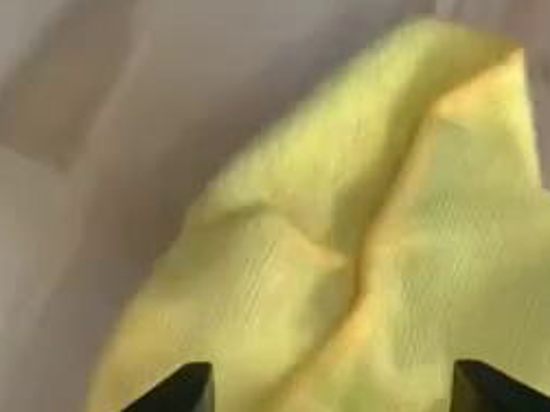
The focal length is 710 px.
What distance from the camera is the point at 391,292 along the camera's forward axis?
0.654 feet

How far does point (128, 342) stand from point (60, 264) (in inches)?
1.23

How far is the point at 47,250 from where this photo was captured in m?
0.197

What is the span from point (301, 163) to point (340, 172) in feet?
0.043

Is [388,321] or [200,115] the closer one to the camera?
[388,321]

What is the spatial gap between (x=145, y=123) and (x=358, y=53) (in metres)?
0.083

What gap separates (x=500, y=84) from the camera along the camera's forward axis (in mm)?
235

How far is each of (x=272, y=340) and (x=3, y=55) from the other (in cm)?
11.9

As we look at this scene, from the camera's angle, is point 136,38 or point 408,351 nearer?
point 408,351

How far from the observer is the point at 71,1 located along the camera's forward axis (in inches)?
9.16

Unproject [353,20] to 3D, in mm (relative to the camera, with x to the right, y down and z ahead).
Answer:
(28, -66, 264)

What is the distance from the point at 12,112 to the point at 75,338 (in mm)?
71

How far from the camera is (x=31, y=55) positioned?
221mm

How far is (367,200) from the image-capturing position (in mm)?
220

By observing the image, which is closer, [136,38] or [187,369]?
[187,369]

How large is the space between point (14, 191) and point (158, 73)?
6.1 centimetres

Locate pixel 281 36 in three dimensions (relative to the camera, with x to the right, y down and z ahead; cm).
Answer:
(0.2, -5.8, 25.1)

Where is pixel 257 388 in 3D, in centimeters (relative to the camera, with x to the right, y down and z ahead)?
(-0.5, 4.8, 18.3)

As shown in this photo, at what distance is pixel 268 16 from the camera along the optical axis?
9.97 inches

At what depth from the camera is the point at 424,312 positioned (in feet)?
0.653

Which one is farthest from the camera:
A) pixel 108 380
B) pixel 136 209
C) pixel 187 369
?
pixel 136 209

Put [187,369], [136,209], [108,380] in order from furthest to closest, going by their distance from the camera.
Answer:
[136,209]
[108,380]
[187,369]

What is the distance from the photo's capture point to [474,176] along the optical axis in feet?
0.726
